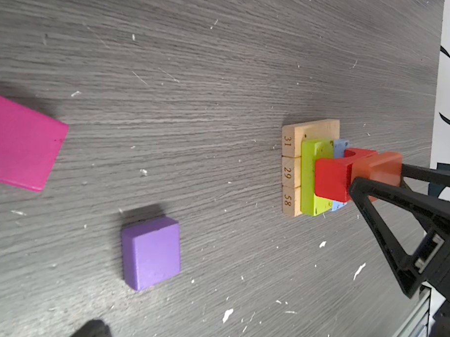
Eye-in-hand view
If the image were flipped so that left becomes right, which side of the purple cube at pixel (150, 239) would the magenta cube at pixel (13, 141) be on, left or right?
right
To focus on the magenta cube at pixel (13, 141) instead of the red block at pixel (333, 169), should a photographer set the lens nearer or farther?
nearer
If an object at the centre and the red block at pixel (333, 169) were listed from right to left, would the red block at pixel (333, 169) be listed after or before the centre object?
before
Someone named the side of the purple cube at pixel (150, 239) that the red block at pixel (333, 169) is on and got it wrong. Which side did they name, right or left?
left
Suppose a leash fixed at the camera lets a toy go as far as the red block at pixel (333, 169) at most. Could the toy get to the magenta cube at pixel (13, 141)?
yes
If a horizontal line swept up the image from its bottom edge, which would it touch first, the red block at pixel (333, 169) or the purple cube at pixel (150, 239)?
the purple cube
